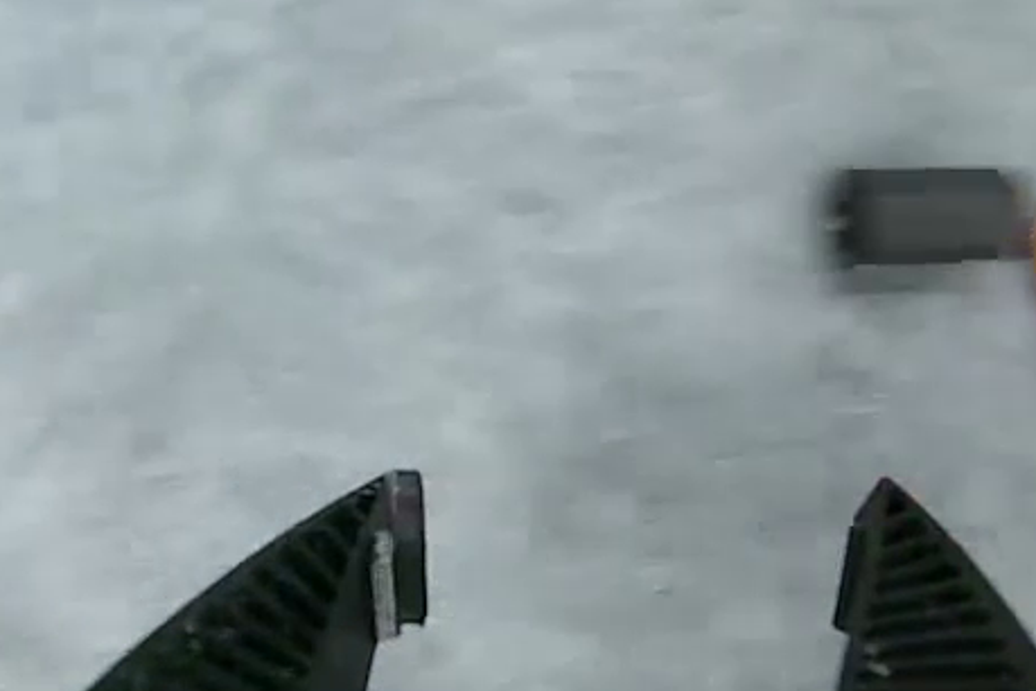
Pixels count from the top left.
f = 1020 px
| width of the sleeve | 18 millimeters |
| the sleeve z distance from camera | 187 millimeters |
